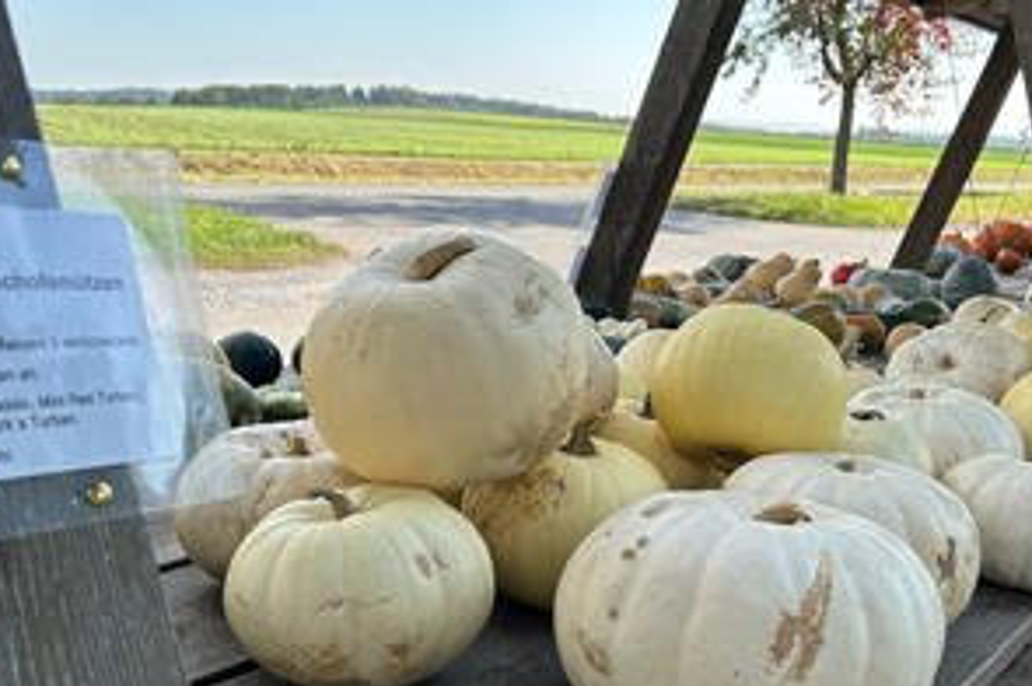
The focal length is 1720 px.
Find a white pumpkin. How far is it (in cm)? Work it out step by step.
Position in the image: (750, 631)
Endpoints: (554, 607), (939, 656)
Size in pixels = sqrt((939 - 554)**2 + (656 - 607)**2) = 388 px
Physical size ~ 25.3 cm
Distance from the camera = focal length * physical size / size in pixels = 1720 * 25.3 / 388 = 112.2 cm
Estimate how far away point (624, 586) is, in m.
1.144
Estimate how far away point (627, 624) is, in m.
1.132
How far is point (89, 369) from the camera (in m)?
0.910
